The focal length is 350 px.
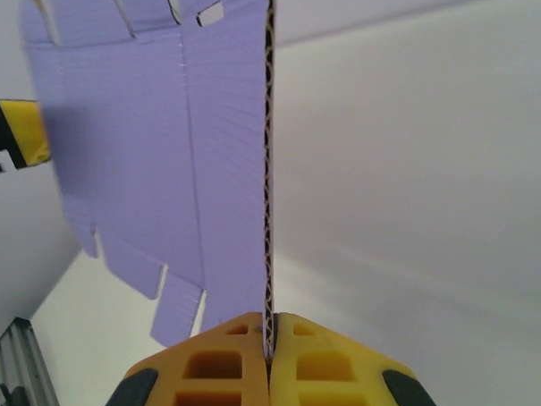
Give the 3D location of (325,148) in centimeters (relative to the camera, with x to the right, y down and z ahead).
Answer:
(7.0, -6.9, 44.3)

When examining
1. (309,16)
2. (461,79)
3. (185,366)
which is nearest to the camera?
(185,366)

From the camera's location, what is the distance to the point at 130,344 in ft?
1.490

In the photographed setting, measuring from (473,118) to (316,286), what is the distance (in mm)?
225

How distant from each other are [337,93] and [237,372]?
1.553ft

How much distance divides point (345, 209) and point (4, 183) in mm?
585

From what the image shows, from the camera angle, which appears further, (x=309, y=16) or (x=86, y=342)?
(x=309, y=16)

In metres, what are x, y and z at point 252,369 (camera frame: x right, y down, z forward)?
(-0.003, 0.031, 0.065)

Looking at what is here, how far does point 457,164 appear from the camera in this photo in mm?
321

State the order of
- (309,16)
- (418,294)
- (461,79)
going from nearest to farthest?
1. (418,294)
2. (461,79)
3. (309,16)

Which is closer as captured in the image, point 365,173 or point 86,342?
point 365,173

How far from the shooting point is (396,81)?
43.4cm

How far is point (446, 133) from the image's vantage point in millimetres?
347

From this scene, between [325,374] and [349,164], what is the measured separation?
1.144 feet

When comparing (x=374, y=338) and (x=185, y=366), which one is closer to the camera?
(x=185, y=366)

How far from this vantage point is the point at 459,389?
22.9cm

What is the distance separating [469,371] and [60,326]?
2.029 ft

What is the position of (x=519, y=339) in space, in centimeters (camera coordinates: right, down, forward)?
(16.2, 8.9, 22.5)

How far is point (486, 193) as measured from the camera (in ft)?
0.954

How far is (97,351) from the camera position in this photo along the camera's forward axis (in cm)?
48.8

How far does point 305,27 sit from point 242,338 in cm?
65.8

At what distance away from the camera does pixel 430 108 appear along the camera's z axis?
37.8cm

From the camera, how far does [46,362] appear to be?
0.553 m
